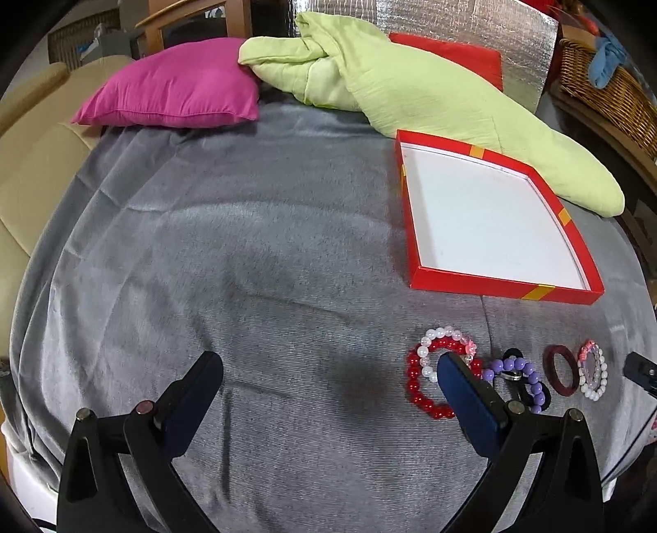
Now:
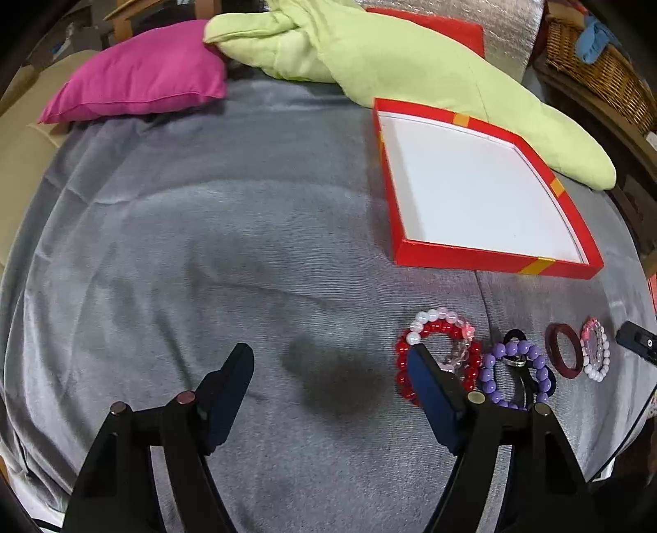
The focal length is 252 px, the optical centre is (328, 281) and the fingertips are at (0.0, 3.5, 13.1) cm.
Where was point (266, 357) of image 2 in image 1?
[294, 361]
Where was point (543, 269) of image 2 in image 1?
[544, 295]
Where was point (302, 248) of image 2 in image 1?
[329, 269]
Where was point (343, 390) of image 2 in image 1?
[359, 393]
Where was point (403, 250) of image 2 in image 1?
[417, 275]
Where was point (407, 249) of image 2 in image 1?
[422, 274]
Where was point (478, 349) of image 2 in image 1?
[479, 364]
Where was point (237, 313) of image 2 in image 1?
[270, 322]
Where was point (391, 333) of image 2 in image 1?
[403, 346]
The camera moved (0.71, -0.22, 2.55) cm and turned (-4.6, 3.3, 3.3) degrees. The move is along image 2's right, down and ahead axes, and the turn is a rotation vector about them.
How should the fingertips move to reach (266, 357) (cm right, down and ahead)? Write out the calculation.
In image 1: (294, 361)
Lens distortion: too large to triangulate
Depth ≈ 14.3 cm
Right of the camera ≈ -3.7 cm
Down from the camera ≈ 4.6 cm
Offset = (right, down, depth) - fingertips = (-3.7, 4.6, 14.3) - (0.0, 3.5, 13.1) = (-3.7, 1.1, 1.2) cm
If I closed now, would that point be between the fingertips? maybe
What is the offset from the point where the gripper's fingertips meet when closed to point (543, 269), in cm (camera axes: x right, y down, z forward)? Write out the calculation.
In image 1: (544, 295)
Lens distortion: too large to triangulate
Depth ≈ 16.8 cm
Right of the camera ≈ 19.8 cm
Down from the camera ≈ -1.0 cm
Offset = (right, down, depth) - fingertips = (19.8, -1.0, 16.8) - (0.0, 3.5, 13.1) = (19.8, -4.5, 3.7) cm
If I closed now, would that point be between the fingertips? no
